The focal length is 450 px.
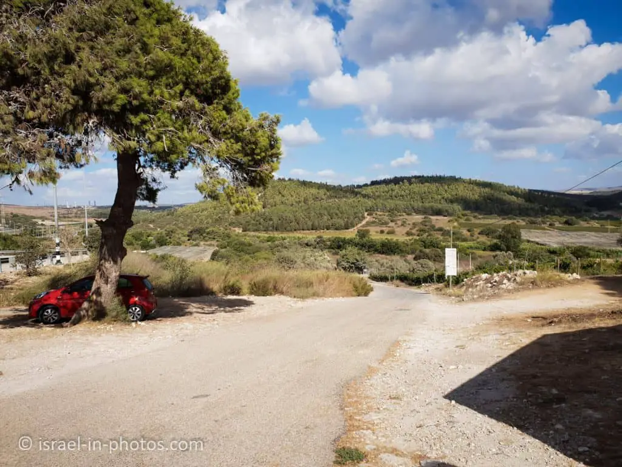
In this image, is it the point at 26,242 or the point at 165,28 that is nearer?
the point at 165,28

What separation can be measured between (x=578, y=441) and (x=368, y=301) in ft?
52.7

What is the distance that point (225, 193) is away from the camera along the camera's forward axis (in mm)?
11836

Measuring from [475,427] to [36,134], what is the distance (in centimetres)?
1005

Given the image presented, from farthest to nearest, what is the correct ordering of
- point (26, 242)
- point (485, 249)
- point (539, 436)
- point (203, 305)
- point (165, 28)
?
point (485, 249)
point (26, 242)
point (203, 305)
point (165, 28)
point (539, 436)

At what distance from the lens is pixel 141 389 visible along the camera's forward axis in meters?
6.39

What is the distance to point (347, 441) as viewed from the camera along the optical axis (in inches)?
188

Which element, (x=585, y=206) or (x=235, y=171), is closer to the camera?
(x=235, y=171)

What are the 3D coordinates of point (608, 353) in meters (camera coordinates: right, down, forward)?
(4.88, 1.97, 7.40)

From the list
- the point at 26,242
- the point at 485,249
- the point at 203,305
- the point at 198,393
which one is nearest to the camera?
the point at 198,393

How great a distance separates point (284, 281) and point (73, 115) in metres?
13.4

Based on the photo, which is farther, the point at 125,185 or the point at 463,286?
the point at 463,286

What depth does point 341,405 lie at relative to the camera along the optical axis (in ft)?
19.6

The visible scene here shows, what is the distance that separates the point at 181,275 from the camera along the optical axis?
69.1 feet

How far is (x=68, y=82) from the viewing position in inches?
365

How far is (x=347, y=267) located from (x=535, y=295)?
3910 cm

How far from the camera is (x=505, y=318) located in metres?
13.4

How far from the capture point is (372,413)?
5.72m

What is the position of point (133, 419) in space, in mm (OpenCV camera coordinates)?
(-2046, 2151, 5215)

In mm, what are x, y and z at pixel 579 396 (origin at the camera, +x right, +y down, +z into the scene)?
(3380, 2051, 5676)

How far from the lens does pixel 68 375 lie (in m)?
7.14

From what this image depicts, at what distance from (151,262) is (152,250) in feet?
77.4

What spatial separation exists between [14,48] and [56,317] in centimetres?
671
